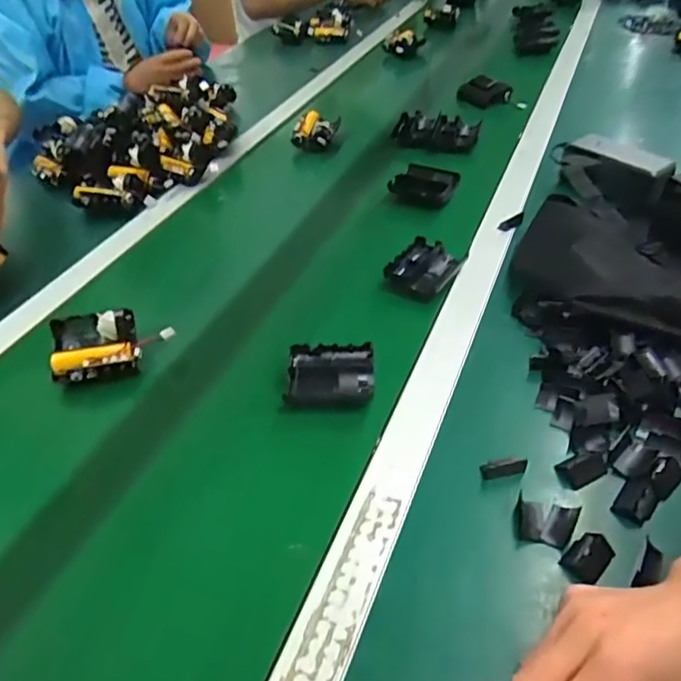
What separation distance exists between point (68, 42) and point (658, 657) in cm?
119.4

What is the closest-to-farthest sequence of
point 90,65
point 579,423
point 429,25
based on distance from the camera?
point 579,423
point 90,65
point 429,25

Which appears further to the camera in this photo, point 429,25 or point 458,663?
point 429,25

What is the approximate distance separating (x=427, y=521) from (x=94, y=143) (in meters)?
0.722

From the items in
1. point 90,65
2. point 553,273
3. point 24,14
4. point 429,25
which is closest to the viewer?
point 553,273

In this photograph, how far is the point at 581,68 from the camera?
46.05 inches

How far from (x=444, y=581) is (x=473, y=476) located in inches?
4.75

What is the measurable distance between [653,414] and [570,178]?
1.200ft

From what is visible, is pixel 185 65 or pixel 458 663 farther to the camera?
pixel 185 65

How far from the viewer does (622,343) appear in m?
0.540

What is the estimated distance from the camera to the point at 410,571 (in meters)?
0.623

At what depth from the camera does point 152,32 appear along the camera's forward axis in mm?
1205

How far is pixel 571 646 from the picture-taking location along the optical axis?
31.3 centimetres

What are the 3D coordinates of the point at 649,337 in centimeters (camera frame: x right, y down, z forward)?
(28.0, -0.2, 52.8)

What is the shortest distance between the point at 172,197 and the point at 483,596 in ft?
2.102

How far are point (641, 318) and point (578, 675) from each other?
13.05 inches

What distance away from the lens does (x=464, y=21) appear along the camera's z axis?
1563 mm

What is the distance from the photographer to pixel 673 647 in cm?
29.9

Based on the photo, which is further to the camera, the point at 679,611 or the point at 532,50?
the point at 532,50

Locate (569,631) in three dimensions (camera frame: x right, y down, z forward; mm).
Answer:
(127, 161, 321)

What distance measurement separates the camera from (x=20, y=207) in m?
0.905

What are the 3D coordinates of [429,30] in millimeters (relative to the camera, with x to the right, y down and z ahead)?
(218, -763, 1430)

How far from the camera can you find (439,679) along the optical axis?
0.606m
